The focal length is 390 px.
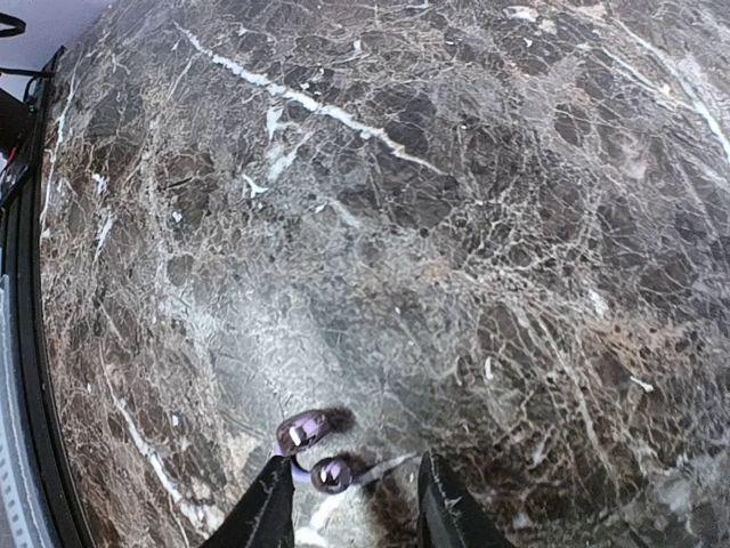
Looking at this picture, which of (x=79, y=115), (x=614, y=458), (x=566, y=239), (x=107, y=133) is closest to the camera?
(x=614, y=458)

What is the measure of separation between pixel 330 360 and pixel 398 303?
30mm

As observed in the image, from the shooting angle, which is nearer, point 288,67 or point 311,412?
point 311,412

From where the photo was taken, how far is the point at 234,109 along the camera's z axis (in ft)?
0.612

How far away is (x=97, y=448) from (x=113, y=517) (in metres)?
0.037

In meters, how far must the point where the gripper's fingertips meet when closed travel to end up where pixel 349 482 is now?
0.024

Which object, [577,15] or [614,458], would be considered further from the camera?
[577,15]

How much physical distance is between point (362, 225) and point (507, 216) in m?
0.051

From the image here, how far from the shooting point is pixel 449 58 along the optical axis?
14.9 cm

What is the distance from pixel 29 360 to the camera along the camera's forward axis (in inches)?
7.99

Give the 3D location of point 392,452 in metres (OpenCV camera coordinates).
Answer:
(0.012, 0.056, 0.114)

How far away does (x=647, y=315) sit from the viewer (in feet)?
0.321

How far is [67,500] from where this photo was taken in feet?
0.520

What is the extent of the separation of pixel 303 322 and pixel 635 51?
181 millimetres

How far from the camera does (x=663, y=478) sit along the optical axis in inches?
3.21

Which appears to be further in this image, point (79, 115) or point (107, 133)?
point (79, 115)

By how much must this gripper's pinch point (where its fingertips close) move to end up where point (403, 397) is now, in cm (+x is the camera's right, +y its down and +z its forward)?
(1.5, -1.3, 2.5)

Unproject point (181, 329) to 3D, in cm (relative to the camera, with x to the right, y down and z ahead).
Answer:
(-7.4, 2.3, 15.7)

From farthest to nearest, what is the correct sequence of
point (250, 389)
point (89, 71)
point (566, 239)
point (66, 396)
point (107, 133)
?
1. point (89, 71)
2. point (107, 133)
3. point (66, 396)
4. point (250, 389)
5. point (566, 239)

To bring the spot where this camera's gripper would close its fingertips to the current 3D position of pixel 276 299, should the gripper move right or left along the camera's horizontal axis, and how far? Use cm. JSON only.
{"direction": "left", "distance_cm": 2.9}

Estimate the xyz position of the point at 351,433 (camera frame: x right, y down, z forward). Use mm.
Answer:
(-1, 51, 121)

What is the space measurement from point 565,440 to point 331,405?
7.6cm

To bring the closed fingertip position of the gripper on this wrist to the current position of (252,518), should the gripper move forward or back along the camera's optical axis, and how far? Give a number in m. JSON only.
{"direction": "back", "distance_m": 0.029}

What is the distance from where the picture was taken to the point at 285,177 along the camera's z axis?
0.160 metres

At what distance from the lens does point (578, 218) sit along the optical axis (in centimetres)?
11.4

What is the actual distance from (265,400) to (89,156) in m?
0.236

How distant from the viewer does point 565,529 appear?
3.49 inches
